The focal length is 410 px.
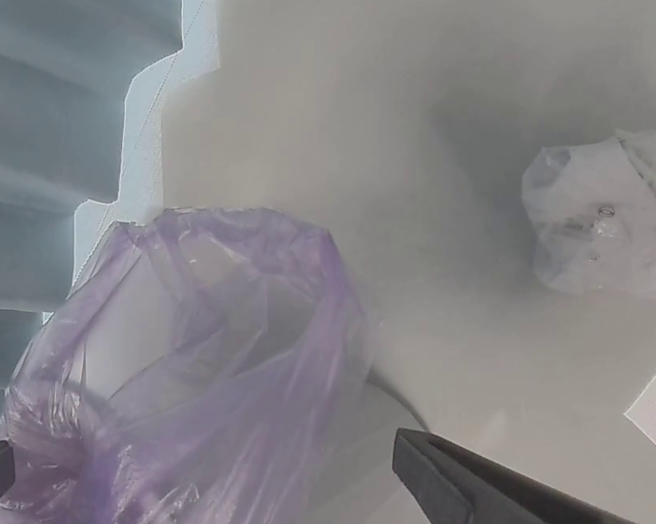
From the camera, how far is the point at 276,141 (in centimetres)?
38.3

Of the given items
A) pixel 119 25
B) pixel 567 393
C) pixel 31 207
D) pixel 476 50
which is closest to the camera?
pixel 567 393

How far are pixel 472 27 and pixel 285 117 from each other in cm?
18.1

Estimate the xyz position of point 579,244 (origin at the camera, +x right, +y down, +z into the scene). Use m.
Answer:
(0.143, -0.009, 0.227)

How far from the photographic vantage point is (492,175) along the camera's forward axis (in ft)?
0.960

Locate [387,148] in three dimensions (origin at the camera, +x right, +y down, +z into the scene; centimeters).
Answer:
(5.0, -9.0, 33.5)

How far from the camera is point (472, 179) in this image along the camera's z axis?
30.0 centimetres

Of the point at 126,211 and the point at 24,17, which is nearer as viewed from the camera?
the point at 24,17

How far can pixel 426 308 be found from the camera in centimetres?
31.1

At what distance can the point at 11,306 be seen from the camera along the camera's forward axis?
0.452m

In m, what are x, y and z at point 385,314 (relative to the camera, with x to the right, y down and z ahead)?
(0.045, 0.040, 0.327)

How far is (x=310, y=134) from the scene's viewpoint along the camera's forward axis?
368 mm

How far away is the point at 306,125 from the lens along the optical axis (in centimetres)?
36.9

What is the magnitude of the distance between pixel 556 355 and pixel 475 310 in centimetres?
6.2

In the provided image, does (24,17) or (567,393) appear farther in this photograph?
(24,17)

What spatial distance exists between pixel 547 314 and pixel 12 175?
1.718 feet

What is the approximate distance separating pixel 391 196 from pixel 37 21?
0.421m

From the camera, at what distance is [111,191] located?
479 mm

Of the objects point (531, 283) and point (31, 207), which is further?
point (31, 207)

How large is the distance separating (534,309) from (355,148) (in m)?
0.185

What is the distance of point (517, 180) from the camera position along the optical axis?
28.2 centimetres

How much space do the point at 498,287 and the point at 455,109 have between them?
134 millimetres

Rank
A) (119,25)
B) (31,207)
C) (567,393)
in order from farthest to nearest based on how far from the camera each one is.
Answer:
(31,207) > (119,25) > (567,393)
